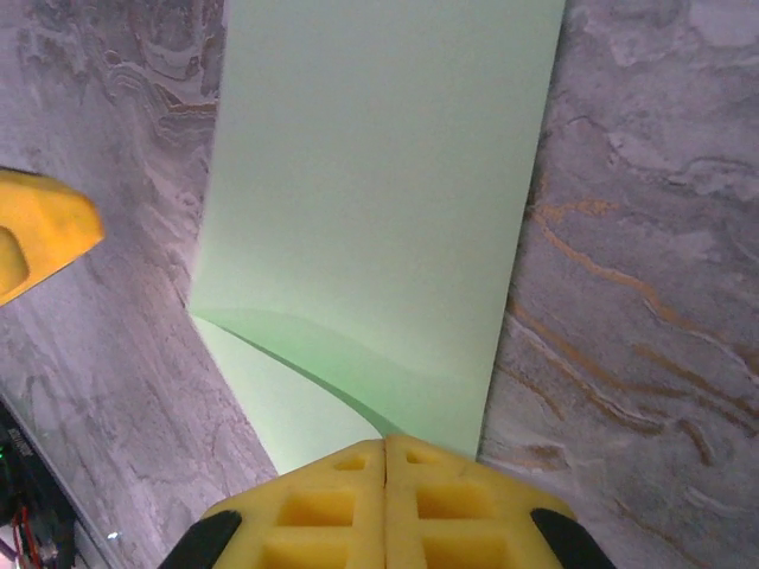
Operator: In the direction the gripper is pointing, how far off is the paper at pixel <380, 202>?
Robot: approximately 4.5 centimetres
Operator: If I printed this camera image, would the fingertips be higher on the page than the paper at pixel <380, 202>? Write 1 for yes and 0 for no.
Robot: 0
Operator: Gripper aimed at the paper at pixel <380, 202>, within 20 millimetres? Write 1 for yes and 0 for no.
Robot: 0
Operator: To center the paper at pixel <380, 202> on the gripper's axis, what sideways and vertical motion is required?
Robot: left 0.1 centimetres, up 4.1 centimetres
